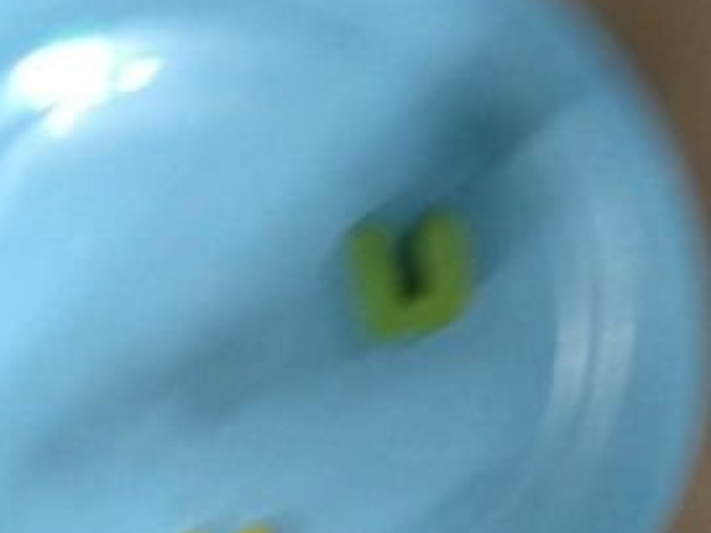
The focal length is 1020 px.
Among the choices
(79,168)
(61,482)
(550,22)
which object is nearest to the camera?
(550,22)

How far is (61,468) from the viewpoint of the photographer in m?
0.220

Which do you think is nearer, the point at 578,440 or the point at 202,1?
the point at 202,1

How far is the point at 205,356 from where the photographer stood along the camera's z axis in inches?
8.40

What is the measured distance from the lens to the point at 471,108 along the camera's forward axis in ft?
0.643

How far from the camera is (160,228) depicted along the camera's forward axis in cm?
20.3

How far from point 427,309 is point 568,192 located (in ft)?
0.121

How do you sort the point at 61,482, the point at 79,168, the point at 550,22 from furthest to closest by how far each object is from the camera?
the point at 61,482 → the point at 79,168 → the point at 550,22

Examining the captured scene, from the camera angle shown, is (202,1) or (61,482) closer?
(202,1)

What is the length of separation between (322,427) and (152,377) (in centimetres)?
3.7

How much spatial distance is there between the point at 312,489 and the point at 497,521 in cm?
4.1

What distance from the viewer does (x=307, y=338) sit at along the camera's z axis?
0.213 m

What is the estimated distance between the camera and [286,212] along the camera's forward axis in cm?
20.4

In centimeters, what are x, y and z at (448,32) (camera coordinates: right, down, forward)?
(1.7, -4.4, 18.7)

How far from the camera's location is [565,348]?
211mm

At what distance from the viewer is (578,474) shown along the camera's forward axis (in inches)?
8.48

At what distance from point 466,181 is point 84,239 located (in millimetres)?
77

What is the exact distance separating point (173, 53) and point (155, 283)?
0.154 ft

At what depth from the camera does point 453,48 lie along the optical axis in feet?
0.620

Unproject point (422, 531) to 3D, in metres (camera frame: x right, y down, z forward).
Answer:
(0.015, 0.058, 0.227)

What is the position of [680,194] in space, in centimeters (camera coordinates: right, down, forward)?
(6.9, -1.5, 21.2)

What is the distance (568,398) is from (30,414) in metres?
0.113

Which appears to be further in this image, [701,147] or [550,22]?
[701,147]
